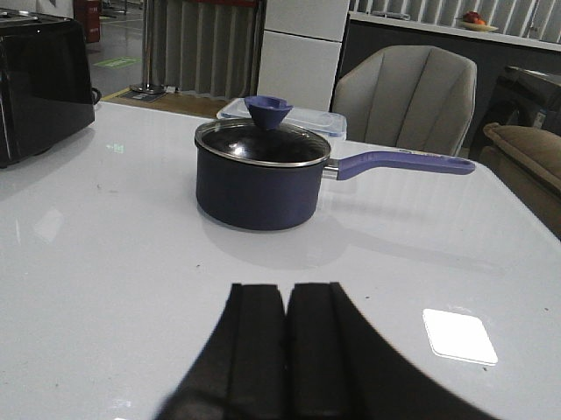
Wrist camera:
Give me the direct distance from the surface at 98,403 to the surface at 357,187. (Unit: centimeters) 50.2 centimeters.
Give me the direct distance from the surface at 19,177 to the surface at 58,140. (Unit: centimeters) 10.9 centimeters.
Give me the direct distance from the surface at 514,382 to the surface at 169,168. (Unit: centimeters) 51.0 centimeters.
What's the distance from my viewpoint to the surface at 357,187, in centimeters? 69.8 centimeters.
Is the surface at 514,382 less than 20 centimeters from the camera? No.
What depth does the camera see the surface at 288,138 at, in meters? 0.552 meters.
